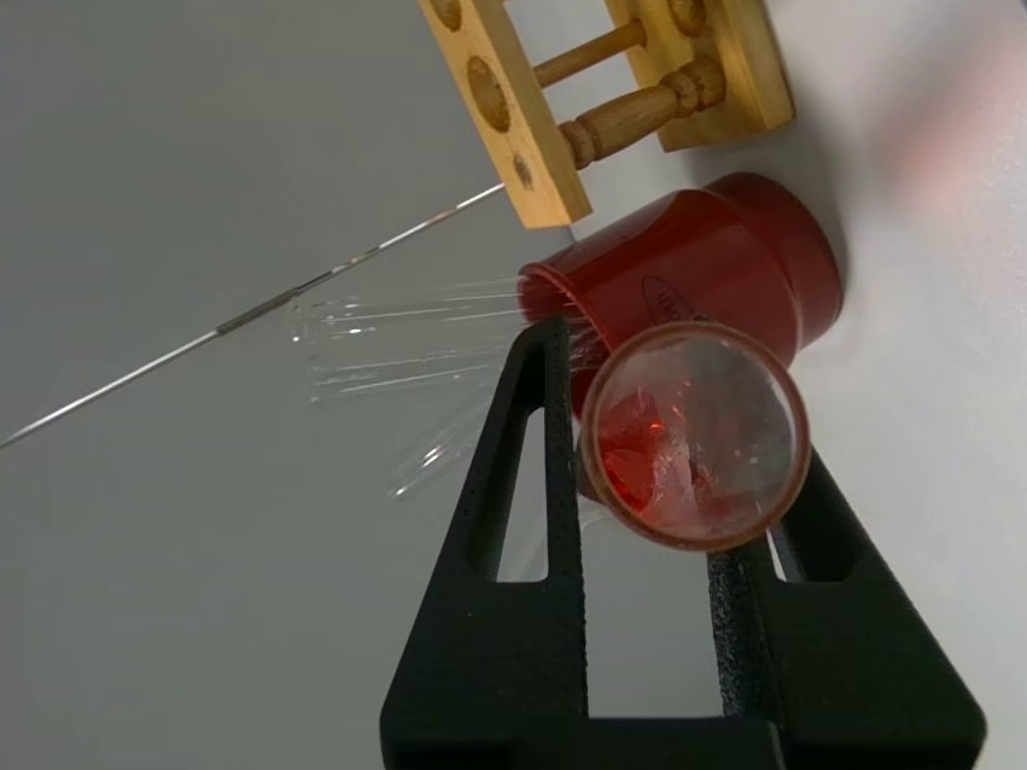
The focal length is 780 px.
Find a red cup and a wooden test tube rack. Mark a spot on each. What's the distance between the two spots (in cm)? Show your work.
Red cup: at (718, 256), depth ≈ 25.2 cm
Wooden test tube rack: at (692, 35), depth ≈ 25.3 cm
Offset across the image ≈ 7.3 cm
Depth offset = 25.3 - 25.2 = 0.1 cm
Total distance = √(offset across the image² + depth offset²) = √(7.3² + 0.1²) = 7.3 cm
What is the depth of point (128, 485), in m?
0.397
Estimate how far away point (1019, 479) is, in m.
0.248
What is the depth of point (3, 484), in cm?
37.6
